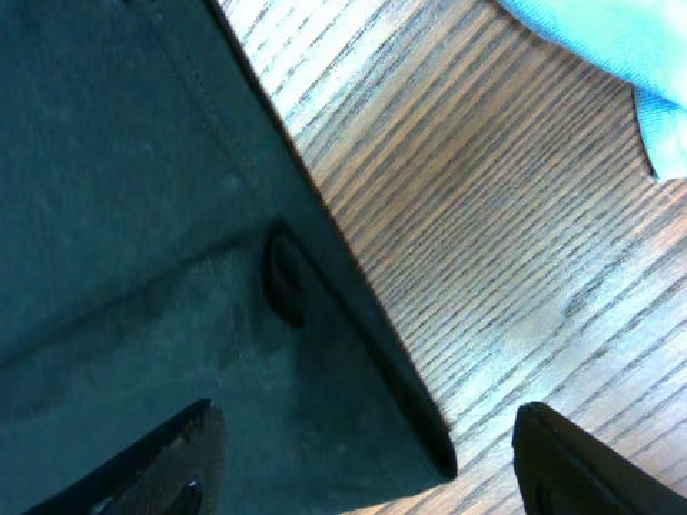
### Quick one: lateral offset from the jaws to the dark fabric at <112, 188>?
left by 8.2 cm

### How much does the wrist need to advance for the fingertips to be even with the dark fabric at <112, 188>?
7.1 cm

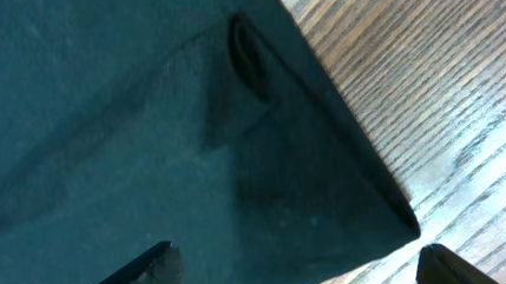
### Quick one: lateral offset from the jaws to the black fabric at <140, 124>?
left by 6.3 cm

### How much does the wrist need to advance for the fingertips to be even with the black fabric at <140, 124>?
6.6 cm

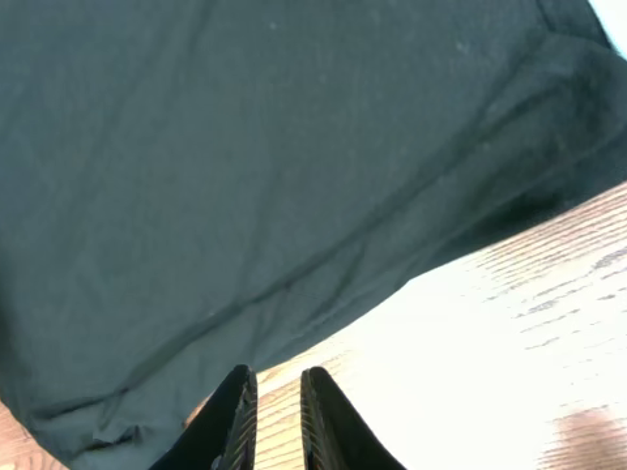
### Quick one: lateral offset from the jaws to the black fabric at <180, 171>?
left by 7.4 cm

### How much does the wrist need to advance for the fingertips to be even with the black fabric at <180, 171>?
23.6 cm

